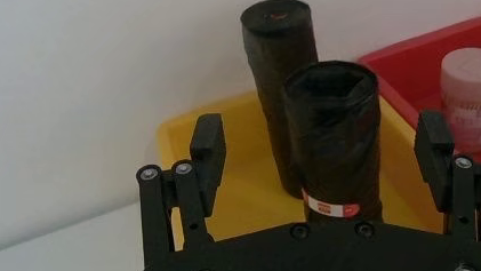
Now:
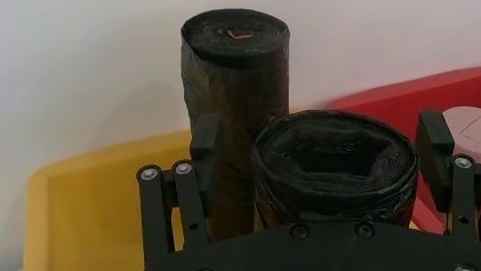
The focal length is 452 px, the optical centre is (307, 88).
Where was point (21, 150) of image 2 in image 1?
[147, 113]
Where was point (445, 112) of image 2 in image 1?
[449, 54]
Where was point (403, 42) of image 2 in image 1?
[415, 3]
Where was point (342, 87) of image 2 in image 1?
[369, 45]
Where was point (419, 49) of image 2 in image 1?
[430, 7]
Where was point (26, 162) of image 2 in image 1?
[151, 121]
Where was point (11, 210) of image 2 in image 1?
[145, 155]
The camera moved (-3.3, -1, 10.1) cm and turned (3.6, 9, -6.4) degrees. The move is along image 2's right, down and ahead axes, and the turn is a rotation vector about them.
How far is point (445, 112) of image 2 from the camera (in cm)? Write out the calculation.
In image 1: (449, 54)
Lens distortion: small
Corrected for the turn = (449, 54) rotated by (-3.6, -9, 6.4) degrees = (375, 95)
Shift in x = 375 - 445 = -70 px
Pixels from centre = 375 - 307 = 68 px
Depth = (focal length * move right - pixels from centre * move ahead) / shift = (452 * (-3.3) - 68 * 10.1) / (-70) = (-1491.6 - 686.8) / (-70) = -2178.4 / (-70) = 31.1 cm
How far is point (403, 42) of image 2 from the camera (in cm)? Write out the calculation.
In image 1: (415, 3)
Lens distortion: small
Corrected for the turn = (415, 3) rotated by (-3.6, -9, 6.4) degrees = (348, 42)
Shift in x = 348 - 403 = -55 px
Pixels from centre = 348 - 307 = 41 px
Depth = (focal length * move right - pixels from centre * move ahead) / shift = (452 * (-3.3) - 41 * 10.1) / (-55) = (-1491.6 - 414.1) / (-55) = -1905.7 / (-55) = 34.6 cm
